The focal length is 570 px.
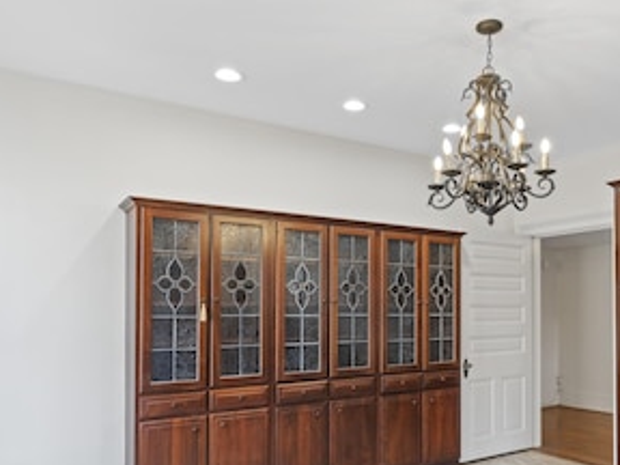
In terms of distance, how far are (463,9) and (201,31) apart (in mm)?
1345

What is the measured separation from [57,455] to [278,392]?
1406 mm

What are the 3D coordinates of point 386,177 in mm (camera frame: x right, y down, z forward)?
(714, -465, 5086)

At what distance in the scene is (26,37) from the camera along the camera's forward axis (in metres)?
3.41

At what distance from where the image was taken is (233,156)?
4.46m

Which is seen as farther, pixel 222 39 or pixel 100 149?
pixel 100 149

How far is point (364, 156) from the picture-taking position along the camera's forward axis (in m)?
5.01

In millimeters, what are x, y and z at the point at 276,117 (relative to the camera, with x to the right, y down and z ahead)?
(-205, -826, 4438)

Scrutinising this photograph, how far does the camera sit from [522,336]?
5331mm

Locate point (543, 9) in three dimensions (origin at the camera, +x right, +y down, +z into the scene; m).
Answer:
(1.14, -1.05, 2.72)

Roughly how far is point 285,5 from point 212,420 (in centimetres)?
251

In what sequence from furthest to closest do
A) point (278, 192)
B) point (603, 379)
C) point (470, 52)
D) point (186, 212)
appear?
point (603, 379) → point (278, 192) → point (186, 212) → point (470, 52)

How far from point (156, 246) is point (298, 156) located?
4.82 ft

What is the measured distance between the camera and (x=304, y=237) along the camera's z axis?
425cm

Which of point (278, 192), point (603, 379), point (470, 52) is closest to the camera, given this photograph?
point (470, 52)

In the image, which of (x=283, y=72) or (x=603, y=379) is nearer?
(x=283, y=72)

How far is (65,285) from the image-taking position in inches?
151

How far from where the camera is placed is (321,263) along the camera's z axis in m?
4.29

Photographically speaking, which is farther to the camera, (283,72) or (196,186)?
(196,186)

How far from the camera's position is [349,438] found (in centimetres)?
420

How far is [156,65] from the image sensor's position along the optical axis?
3658 millimetres

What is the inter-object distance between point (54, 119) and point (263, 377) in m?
2.11

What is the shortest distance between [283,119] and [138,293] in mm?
1705
